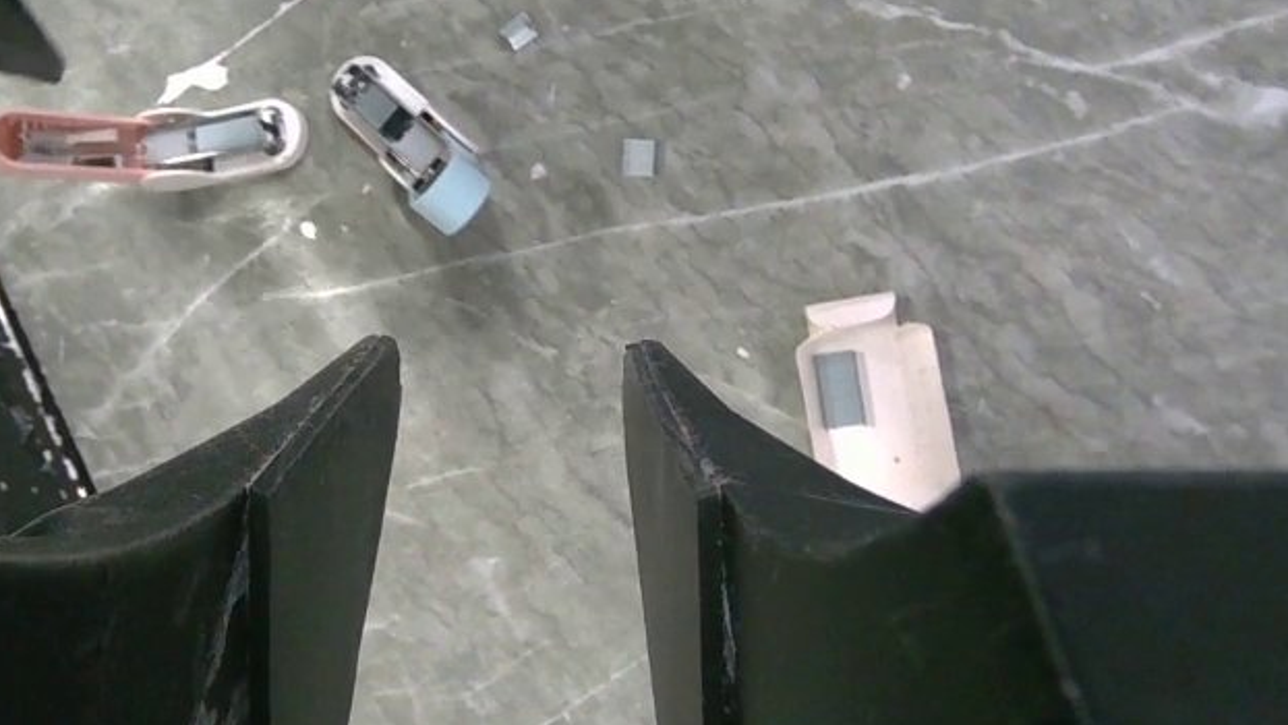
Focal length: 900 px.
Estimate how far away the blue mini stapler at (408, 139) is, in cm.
33.9
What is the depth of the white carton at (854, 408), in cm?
28.9
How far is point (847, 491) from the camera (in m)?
0.08
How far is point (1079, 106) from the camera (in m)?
0.29
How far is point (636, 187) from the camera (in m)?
0.33
